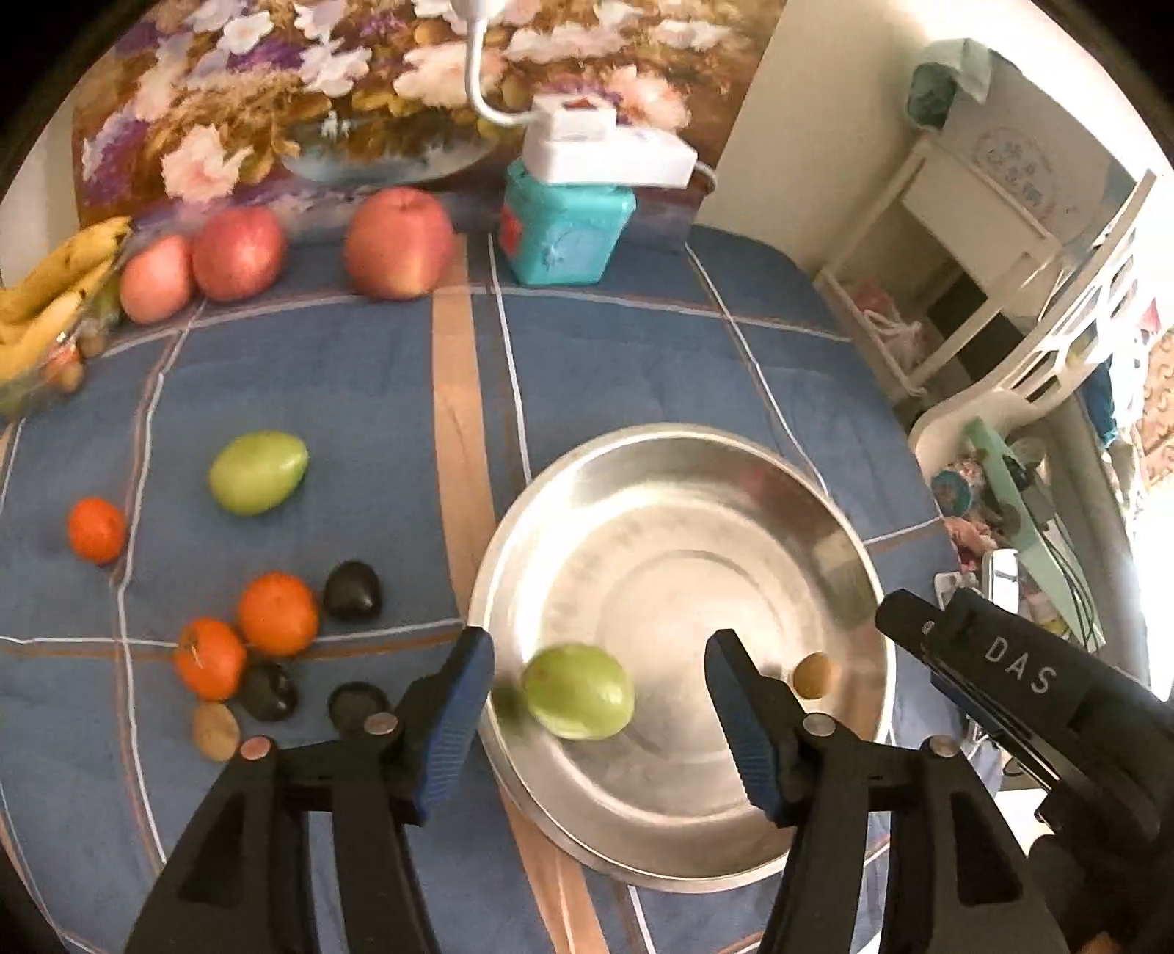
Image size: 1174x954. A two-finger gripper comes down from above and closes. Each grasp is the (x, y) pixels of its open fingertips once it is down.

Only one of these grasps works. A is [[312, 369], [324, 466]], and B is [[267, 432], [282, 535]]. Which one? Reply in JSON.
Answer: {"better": "B", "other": "slips"}

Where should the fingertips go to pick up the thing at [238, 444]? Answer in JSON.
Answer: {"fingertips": [[221, 531], [307, 434]]}

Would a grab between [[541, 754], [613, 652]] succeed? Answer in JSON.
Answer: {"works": true}

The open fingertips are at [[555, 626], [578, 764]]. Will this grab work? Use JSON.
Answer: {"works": true}

